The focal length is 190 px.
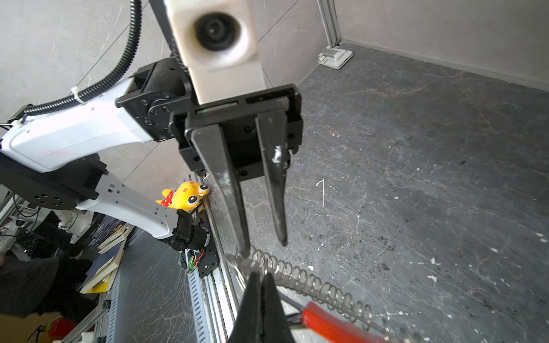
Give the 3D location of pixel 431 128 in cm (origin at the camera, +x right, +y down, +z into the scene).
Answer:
(35.3, -8.6, 40.4)

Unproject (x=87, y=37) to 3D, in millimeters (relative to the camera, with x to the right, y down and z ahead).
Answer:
(-436, -308, 473)

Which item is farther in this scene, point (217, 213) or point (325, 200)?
point (217, 213)

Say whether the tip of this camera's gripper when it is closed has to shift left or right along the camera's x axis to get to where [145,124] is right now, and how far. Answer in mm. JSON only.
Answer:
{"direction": "left", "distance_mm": 123}

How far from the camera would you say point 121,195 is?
1.264 ft

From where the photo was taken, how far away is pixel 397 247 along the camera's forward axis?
1.135 ft

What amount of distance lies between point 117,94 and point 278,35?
0.622 metres

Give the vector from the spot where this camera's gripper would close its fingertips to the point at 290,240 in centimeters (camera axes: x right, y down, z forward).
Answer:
(6.2, 10.1, 36.2)

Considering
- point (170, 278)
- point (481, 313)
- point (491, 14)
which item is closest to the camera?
point (481, 313)

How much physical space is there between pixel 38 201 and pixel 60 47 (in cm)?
39.9

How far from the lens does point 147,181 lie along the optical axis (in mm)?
754

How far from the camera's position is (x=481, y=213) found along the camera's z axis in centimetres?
30.9

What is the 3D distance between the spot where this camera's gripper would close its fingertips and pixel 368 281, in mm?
340

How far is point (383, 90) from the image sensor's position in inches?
19.99

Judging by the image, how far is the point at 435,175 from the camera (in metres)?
0.364

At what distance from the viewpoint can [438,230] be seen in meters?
0.327

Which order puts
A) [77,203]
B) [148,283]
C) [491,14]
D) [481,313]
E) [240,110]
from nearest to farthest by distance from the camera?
[240,110] → [481,313] → [77,203] → [491,14] → [148,283]

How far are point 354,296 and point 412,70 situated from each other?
518 millimetres

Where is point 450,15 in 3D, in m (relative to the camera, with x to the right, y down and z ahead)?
(0.386, -0.303, 0.399)

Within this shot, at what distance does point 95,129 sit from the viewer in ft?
0.674

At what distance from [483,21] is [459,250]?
39.9cm

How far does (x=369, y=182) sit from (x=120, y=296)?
2.909 ft

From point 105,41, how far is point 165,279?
64.5 cm

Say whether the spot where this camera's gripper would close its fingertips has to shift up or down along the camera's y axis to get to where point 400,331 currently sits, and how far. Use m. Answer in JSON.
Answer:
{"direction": "down", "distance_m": 0.180}

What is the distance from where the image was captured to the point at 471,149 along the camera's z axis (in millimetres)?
353

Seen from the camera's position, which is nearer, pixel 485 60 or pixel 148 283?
pixel 485 60

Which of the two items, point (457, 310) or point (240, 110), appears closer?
point (240, 110)
